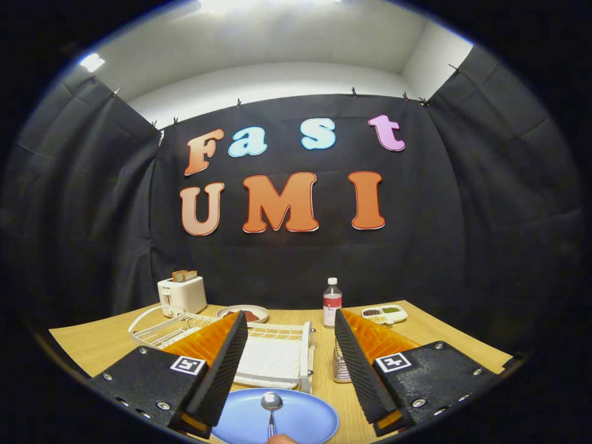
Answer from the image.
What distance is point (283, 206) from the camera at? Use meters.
Roughly 0.907 m.
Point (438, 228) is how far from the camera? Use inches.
Roughly 31.6 in.
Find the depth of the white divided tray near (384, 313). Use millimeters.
Roughly 578 mm.
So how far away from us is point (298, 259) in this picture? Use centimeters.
Roughly 86.0 cm.
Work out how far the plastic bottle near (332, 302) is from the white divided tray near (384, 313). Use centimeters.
Roughly 21.7 cm.
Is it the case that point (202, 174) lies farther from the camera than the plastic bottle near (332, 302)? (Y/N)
Y.
